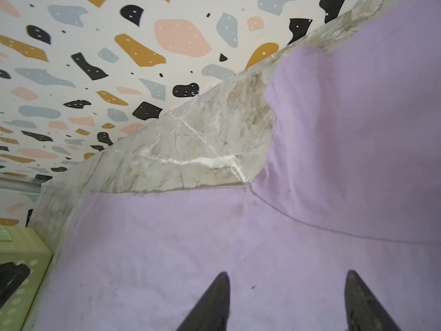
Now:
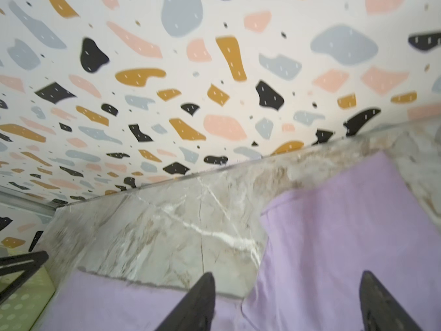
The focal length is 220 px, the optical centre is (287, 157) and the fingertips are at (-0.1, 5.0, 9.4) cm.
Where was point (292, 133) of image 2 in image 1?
[262, 32]
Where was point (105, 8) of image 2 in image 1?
out of view
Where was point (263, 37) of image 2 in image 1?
out of view
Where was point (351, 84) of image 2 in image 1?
out of view
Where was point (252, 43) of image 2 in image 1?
out of view
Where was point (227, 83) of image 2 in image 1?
out of view
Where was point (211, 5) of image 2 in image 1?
out of view
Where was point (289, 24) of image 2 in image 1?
out of view
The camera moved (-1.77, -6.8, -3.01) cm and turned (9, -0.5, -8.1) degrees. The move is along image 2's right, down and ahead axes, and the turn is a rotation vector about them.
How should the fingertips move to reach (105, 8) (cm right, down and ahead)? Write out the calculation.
Match in image 1: out of view, so can't triangulate
Depth by eye ≈ 19.8 cm
Right of the camera ≈ -16.4 cm
Down from the camera ≈ -12.6 cm
Offset = (right, down, depth) - fingertips = (-16.4, -12.6, 19.8) - (-0.1, 5.0, 9.4) = (-16.3, -17.6, 10.4) cm
Between the fingers? no
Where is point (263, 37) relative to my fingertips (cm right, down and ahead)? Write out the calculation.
Match in image 1: out of view, so can't triangulate
Depth by eye ≈ 20.6 cm
Right of the camera ≈ -2.2 cm
Down from the camera ≈ -10.6 cm
Offset = (right, down, depth) - fingertips = (-2.2, -10.6, 20.6) - (-0.1, 5.0, 9.4) = (-2.1, -15.6, 11.2) cm
Between the fingers? no
